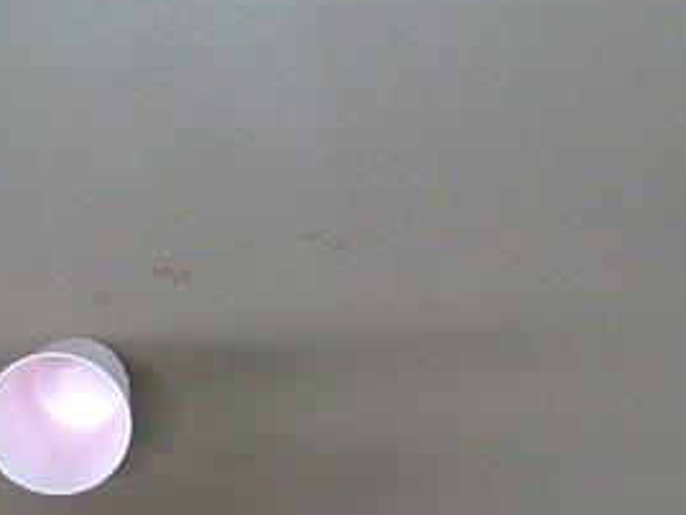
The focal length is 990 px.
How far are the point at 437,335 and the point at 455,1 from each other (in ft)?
0.611

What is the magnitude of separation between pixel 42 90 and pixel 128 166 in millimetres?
63

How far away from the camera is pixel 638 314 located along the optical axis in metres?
0.599

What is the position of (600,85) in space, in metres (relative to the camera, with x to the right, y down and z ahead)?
(0.140, -0.094, 0.578)

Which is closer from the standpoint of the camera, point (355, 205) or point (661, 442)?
point (355, 205)

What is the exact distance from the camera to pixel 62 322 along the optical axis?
0.562 meters

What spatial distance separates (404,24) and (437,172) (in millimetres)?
83

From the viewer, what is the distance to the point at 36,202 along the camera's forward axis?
1.806 feet

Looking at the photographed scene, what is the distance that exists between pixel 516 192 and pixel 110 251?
233 mm

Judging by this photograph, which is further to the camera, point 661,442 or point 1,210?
point 661,442

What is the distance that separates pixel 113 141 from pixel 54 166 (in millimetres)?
36

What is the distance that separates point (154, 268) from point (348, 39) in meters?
0.167

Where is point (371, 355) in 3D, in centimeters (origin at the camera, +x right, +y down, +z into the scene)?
(1.5, 5.8, 58.5)

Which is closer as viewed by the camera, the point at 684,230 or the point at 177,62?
the point at 177,62

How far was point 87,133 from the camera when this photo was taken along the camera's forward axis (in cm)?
54.9

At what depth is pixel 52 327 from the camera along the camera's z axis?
0.561 metres

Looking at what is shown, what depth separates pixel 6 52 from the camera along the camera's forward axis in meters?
0.537

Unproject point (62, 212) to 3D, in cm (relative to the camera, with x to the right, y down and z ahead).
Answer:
(-16.0, -2.6, 55.3)

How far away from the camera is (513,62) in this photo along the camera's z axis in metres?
0.571

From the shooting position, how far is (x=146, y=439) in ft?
1.891

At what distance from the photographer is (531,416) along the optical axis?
0.601 m
